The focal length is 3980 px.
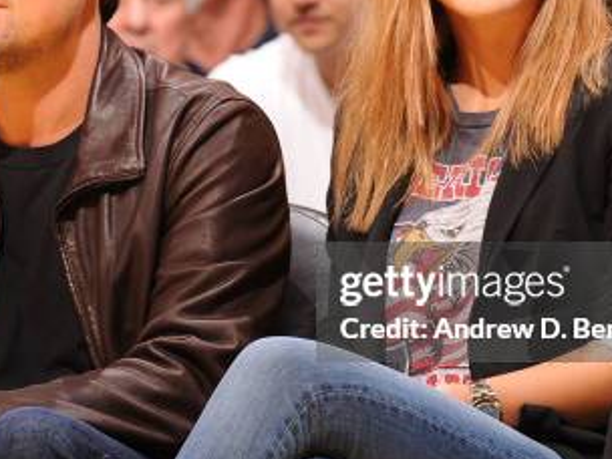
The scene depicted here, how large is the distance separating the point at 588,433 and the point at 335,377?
1.51 ft

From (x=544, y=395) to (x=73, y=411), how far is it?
0.66 meters

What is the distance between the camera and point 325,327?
19.2 feet

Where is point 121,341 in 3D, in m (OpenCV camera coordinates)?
(-0.28, 0.17, 5.99)

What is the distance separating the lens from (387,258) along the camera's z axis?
6065 mm

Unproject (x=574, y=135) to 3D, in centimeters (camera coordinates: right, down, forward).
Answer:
(40, -14, 586)

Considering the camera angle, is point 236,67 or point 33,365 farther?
point 236,67

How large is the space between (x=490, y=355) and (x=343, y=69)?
121 cm

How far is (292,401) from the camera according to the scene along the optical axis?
5248 mm

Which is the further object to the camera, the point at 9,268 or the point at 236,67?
the point at 236,67

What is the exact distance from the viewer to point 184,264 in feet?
19.3

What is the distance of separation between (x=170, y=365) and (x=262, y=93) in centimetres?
334

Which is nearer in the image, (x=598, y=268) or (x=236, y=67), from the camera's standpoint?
(x=598, y=268)

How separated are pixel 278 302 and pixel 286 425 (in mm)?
839

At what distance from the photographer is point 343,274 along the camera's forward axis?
6.04 metres

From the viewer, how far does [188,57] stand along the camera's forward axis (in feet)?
34.0

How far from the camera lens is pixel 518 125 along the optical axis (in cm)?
597

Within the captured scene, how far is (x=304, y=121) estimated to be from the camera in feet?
28.9

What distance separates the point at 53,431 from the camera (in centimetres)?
524

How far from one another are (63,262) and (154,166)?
20 cm

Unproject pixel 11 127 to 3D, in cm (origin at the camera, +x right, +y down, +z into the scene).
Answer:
(-47, -16, 633)
